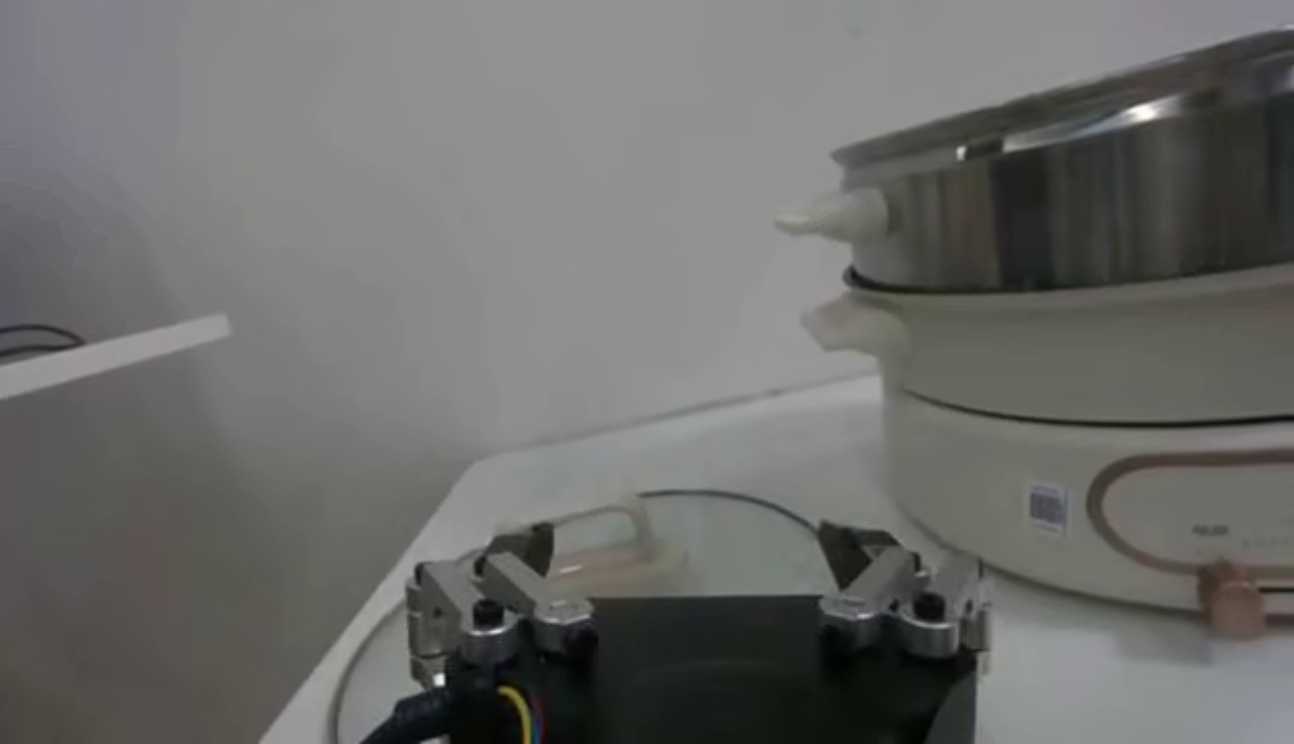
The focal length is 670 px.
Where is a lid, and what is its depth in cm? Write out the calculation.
Position in the image: (1238, 71)
Edges: (1062, 87), (1075, 138)
Span in the image = sqrt((1075 - 1062)^2 + (138 - 87)^2) = 53 px
Physical span ≈ 1.8 cm
Depth = focal length * physical span / span in the image = 670 * 1.8 / 53 = 22.8 cm
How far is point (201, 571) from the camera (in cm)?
76.4
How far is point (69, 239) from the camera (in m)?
0.661
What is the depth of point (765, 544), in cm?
40.4
